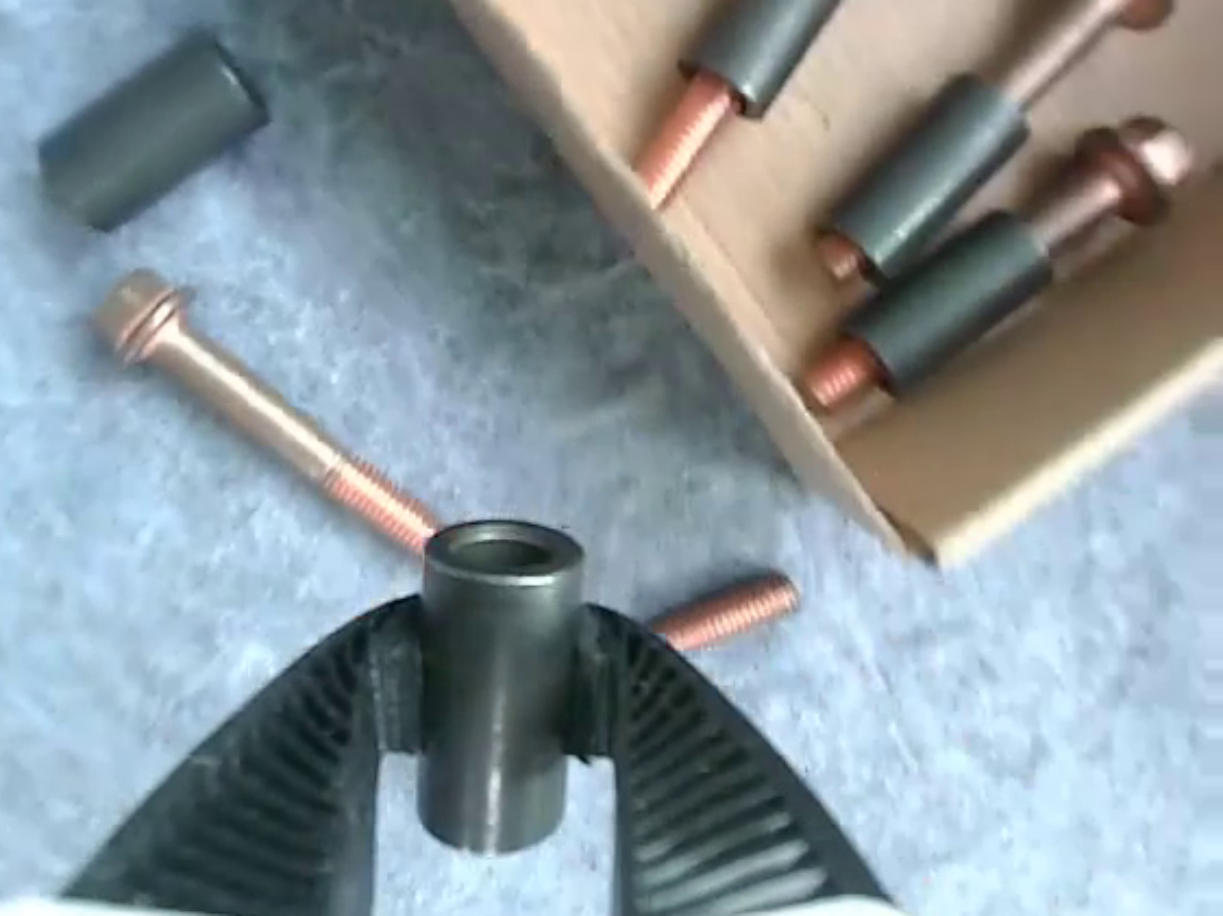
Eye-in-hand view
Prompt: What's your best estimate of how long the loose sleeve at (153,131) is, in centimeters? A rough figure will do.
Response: about 4 centimeters

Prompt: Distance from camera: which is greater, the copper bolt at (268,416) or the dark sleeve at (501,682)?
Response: the copper bolt

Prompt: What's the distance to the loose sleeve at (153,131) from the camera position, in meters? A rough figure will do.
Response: about 0.16 meters

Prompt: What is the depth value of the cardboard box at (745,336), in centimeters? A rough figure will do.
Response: about 14 centimeters

